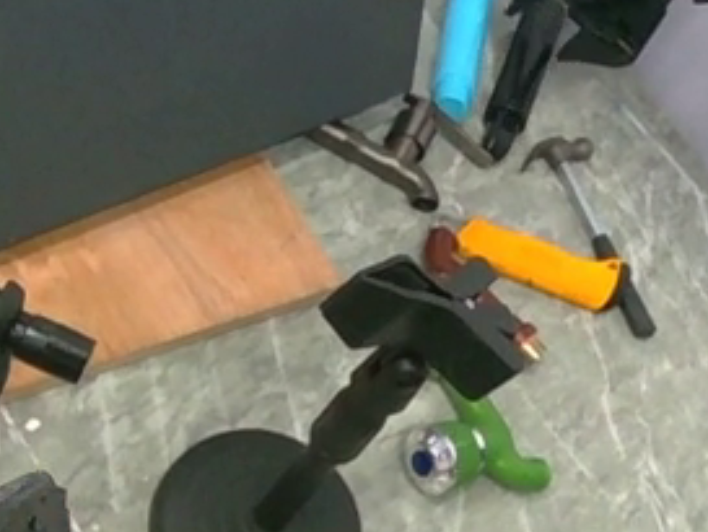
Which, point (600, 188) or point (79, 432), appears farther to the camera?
point (600, 188)

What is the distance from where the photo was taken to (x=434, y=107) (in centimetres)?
77.8

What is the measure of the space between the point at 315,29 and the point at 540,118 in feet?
0.82

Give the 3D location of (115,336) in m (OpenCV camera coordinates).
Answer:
(-0.123, 0.038, 0.597)

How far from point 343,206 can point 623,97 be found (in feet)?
1.03

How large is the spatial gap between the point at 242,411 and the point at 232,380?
19mm

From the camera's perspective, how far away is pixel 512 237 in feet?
2.42

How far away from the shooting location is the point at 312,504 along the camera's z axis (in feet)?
1.91

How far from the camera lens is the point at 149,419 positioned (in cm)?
59.0

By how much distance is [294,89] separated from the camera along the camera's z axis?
68.4 centimetres

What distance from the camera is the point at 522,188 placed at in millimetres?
803

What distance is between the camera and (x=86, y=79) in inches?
22.41

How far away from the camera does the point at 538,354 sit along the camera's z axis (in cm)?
69.9

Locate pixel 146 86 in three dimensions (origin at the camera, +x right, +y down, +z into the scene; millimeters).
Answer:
(-105, -91, 599)

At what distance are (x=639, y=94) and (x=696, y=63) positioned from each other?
6.1cm

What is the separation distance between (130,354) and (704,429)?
39.0cm

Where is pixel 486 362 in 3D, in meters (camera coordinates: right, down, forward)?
(0.049, 0.036, 0.409)

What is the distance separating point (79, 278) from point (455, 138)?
304 millimetres

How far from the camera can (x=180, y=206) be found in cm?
65.8
